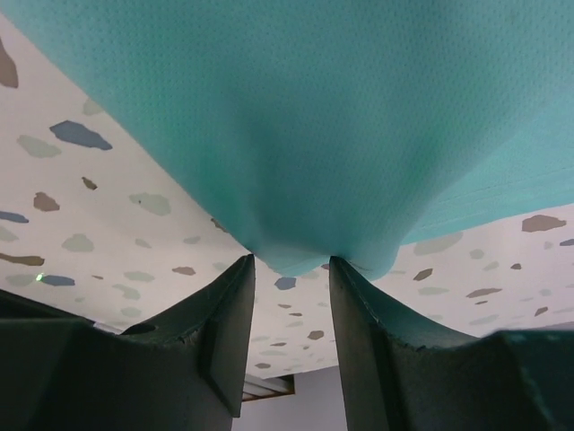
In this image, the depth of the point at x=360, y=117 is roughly 10 centimeters.
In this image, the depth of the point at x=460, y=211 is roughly 14 centimeters.
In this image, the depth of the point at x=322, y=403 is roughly 38 centimeters.
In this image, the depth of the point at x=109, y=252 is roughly 16 centimeters.
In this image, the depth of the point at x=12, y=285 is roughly 17 centimeters.
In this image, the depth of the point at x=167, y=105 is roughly 9 centimeters.
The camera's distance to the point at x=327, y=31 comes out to 8 centimeters.
